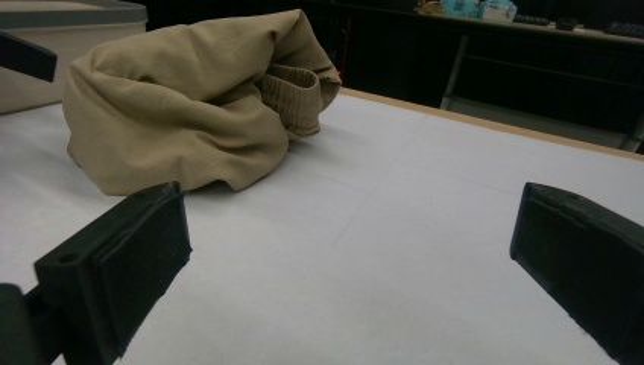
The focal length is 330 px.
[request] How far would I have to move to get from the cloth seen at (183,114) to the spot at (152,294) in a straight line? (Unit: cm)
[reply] It's about 18.7cm.
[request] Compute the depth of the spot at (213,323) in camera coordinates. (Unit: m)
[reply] Around 0.164m.
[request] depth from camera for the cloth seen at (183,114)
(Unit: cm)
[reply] Its depth is about 23.3cm.
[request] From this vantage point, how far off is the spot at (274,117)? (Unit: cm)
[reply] About 27.6cm from the camera.
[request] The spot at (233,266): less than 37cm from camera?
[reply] yes
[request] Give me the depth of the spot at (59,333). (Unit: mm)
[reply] I'd estimate 56mm.
